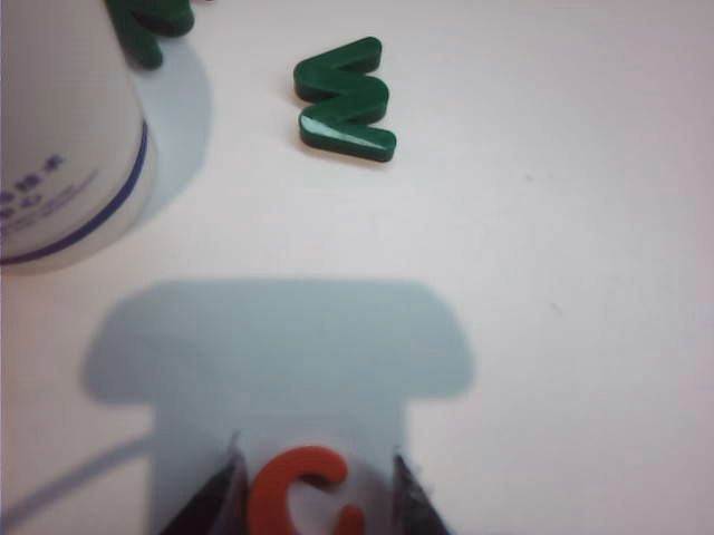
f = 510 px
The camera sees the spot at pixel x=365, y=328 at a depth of 11.6 centimetres.
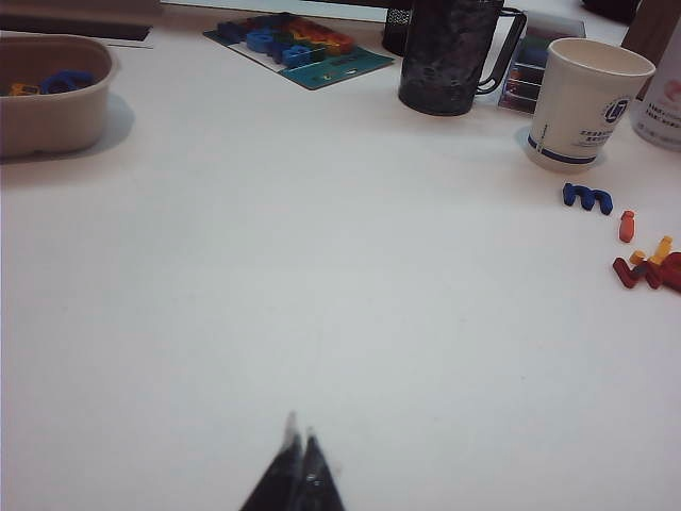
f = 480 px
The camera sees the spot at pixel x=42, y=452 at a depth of 18.6 centimetres.
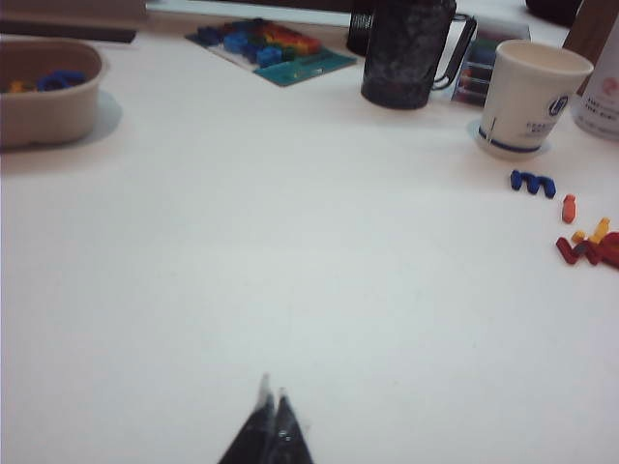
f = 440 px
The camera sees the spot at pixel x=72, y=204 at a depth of 29.0 centimetres.
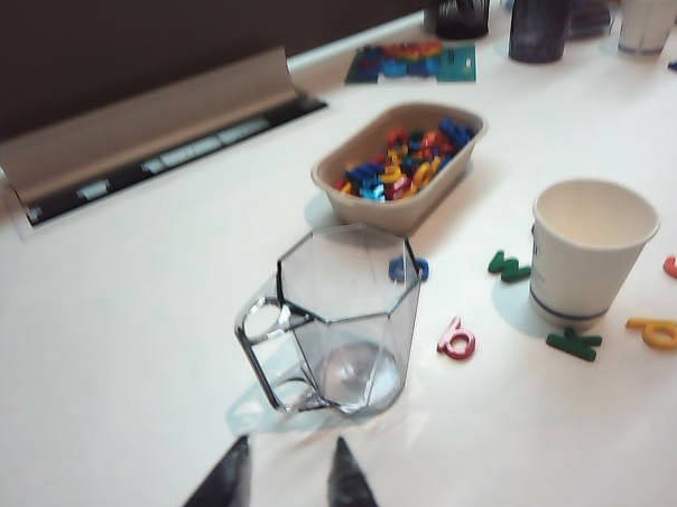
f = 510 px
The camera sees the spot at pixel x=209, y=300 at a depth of 41.2 centimetres.
